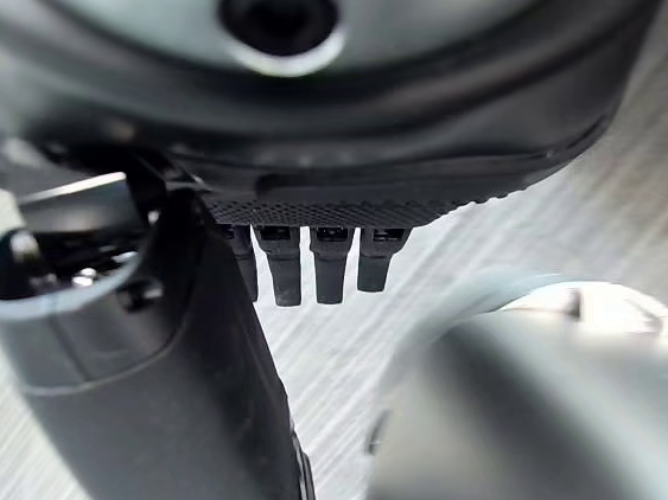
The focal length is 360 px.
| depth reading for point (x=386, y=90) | 0.051 m |
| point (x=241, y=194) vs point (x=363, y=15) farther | Point (x=241, y=194) |
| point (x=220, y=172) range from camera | 0.060 m |
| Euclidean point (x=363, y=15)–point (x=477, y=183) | 0.041 m |
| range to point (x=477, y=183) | 0.073 m |
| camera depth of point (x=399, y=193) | 0.077 m |
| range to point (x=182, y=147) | 0.054 m |
